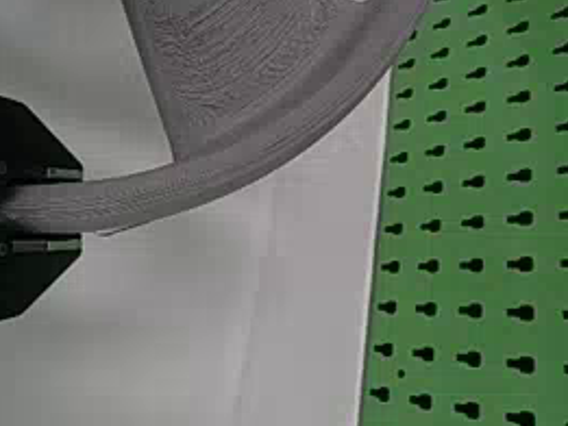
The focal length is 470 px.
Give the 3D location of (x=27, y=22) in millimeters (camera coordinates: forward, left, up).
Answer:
(317, 178, 132)

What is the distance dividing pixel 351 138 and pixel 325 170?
0.073m

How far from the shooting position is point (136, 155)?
1.203 ft

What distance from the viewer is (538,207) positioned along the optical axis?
0.503m

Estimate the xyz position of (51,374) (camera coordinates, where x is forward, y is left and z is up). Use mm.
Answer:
(306, 155, -108)

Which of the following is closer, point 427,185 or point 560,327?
point 560,327

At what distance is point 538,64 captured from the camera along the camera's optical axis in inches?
21.74

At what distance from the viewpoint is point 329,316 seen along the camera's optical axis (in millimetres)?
528

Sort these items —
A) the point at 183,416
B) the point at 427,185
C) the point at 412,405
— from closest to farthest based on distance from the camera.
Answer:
the point at 183,416 → the point at 412,405 → the point at 427,185

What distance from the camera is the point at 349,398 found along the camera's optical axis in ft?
1.782

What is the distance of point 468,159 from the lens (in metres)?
0.574

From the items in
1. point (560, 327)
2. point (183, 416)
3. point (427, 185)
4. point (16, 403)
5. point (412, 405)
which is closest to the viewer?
point (16, 403)

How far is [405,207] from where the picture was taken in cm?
60.7

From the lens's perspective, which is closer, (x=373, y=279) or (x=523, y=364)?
(x=523, y=364)

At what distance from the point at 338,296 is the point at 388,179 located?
0.616 ft

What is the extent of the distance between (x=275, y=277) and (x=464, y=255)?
0.223 m

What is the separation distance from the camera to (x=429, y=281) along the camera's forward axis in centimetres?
55.2

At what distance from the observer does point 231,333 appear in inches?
16.69

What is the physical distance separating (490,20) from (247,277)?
0.468m

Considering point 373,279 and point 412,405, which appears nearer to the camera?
point 412,405

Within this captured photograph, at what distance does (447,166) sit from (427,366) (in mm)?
242

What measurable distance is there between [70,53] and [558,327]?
1.592 ft

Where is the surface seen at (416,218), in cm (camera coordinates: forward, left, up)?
(59.3, -16.5, -0.7)
